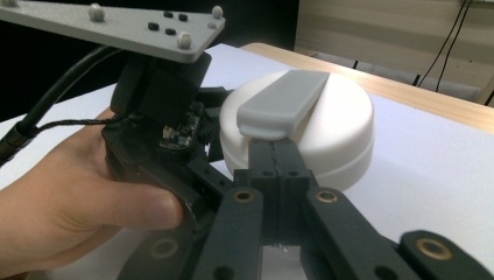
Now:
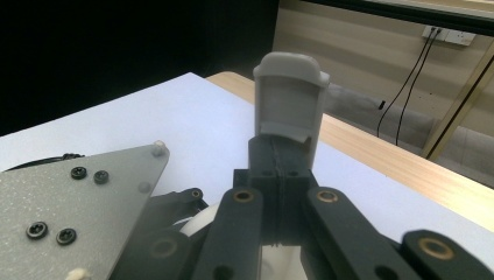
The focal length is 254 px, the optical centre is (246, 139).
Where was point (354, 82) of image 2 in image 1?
[384, 57]
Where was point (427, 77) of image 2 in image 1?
[464, 44]
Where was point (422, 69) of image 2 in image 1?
[458, 35]
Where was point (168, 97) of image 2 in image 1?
hidden
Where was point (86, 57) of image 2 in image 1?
hidden
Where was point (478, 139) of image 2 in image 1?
out of view
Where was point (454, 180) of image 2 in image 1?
[489, 112]
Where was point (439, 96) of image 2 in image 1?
[480, 62]
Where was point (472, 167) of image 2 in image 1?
out of view
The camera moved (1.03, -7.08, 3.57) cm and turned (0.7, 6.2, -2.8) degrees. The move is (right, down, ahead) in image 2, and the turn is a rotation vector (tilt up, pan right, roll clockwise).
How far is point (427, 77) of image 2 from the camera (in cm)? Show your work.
Match in image 1: (464, 44)
Lens distortion: small
Without the rotation = (464, 44) rotated by (-0.7, -6.2, 2.8) degrees = (423, 64)
Parallax in y = 64 − 77 = -13 px
Pixels from centre = 64 − 139 = -75 px
Depth = (focal length × move down − pixels from centre × move ahead) / parallax = (254 × (-7.08) − (-75) × 3.57) / (-13) = (-1798.32 − (-267.75)) / (-13) = -1530.57 / (-13) = 117.7 cm
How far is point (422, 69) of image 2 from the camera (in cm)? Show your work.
Match in image 1: (458, 35)
Lens distortion: small
Without the rotation = (458, 35) rotated by (-0.7, -6.2, 2.8) degrees = (418, 56)
Parallax in y = 56 − 69 = -13 px
Pixels from centre = 56 − 139 = -83 px
Depth = (focal length × move down − pixels from centre × move ahead) / parallax = (254 × (-7.08) − (-83) × 3.57) / (-13) = (-1798.32 − (-296.31)) / (-13) = -1502.01 / (-13) = 115.5 cm
